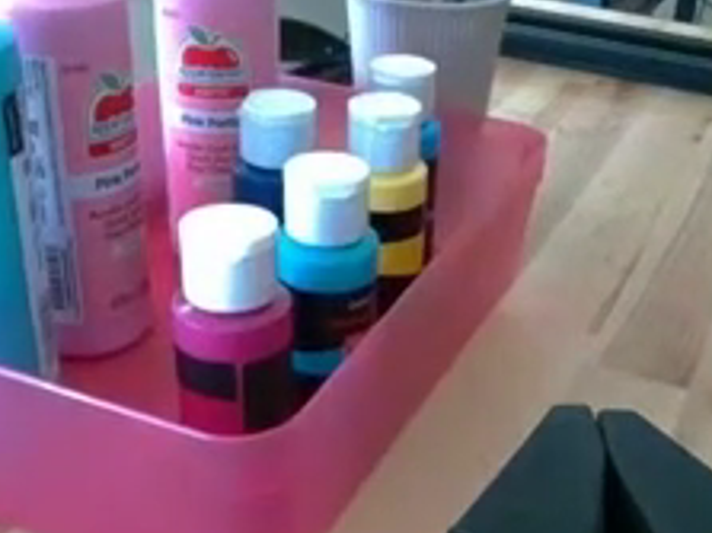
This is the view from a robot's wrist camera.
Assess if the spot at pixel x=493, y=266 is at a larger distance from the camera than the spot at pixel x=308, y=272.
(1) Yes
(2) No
1

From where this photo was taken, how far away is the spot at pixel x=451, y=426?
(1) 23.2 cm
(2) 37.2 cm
2

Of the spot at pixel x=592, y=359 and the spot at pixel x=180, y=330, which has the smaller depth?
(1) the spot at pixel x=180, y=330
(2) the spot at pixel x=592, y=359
1

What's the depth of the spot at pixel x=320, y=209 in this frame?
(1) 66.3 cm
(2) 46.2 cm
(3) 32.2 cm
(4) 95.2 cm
3

